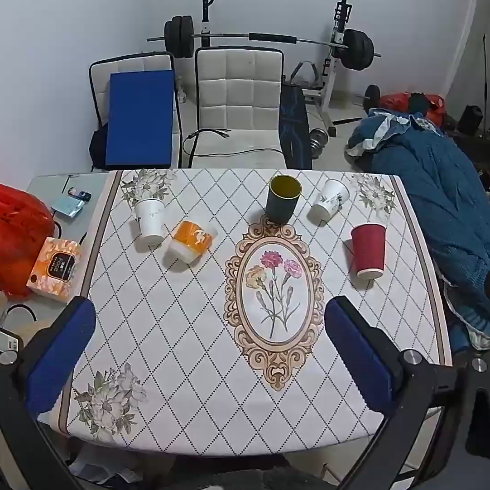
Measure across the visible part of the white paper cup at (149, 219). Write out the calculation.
True size ≈ 10.2 cm
Edges: (149, 199), (151, 245)
Size in the image = √((151 − 149)² + (245 − 199)²) = 46 px
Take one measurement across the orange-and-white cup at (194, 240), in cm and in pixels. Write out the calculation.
True size ≈ 7.5 cm
Edges: (177, 228), (207, 249)
Size in the image = √((207 − 177)² + (249 − 228)²) = 37 px
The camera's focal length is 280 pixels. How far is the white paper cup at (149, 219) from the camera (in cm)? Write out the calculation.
Distance from the camera = focal length × true size ÷ size in the image = 280 × 10.2 ÷ 46 = 62.1 cm
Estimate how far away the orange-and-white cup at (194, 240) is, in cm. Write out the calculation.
Distance from the camera = focal length × true size ÷ size in the image = 280 × 7.5 ÷ 37 = 56.8 cm
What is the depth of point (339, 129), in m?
2.01
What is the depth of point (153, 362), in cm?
46.8
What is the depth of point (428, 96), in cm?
173.6
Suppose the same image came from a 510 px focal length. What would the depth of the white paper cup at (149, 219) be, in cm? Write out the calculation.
Distance from the camera = focal length × true size ÷ size in the image = 510 × 10.2 ÷ 46 = 113.1 cm
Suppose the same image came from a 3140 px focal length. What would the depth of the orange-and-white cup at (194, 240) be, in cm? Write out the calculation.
Distance from the camera = focal length × true size ÷ size in the image = 3140 × 7.5 ÷ 37 = 636.5 cm
